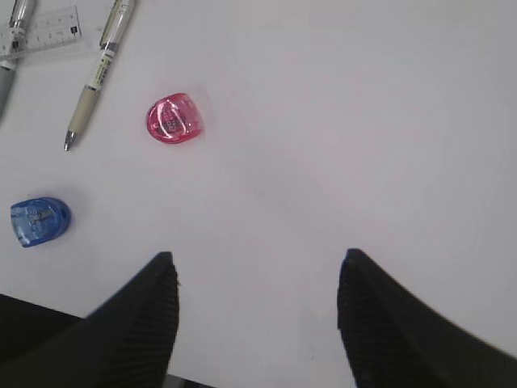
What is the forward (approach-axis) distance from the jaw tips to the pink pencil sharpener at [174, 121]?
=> 0.208 meters
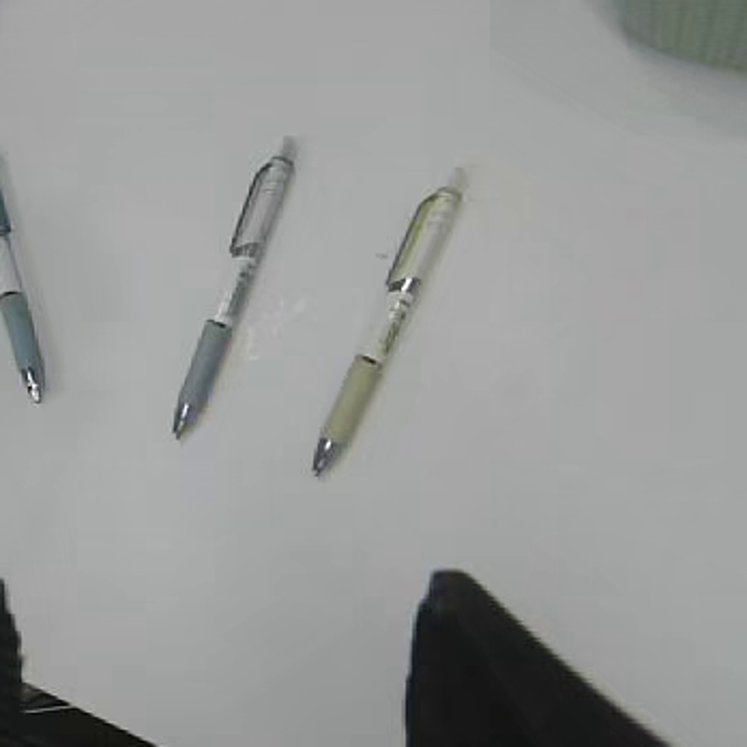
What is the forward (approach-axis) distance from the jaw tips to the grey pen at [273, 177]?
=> 0.378 meters
